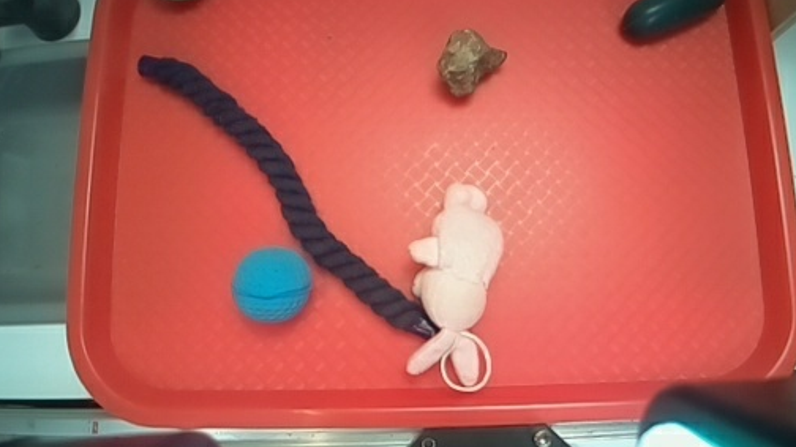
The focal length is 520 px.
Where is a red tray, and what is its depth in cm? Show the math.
Pixel: (632, 261)
Edge pixels: (78, 172), (790, 166)
Size in the image = sqrt((790 - 78)**2 + (172 - 166)**2) = 712 px
Physical size ~ 40.9 cm
Distance = focal length * physical size / size in the image = 520 * 40.9 / 712 = 29.9 cm
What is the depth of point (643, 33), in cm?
30.5
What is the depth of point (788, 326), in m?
0.286
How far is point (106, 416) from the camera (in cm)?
28.5
